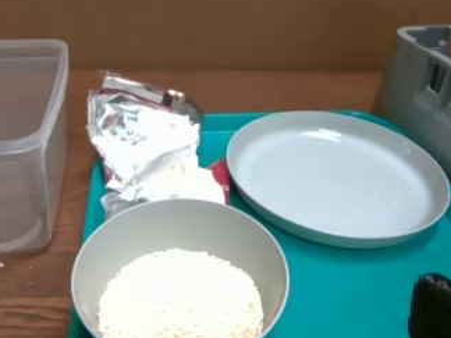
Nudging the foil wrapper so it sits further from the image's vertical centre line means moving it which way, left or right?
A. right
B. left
B
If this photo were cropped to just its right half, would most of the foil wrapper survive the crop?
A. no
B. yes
A
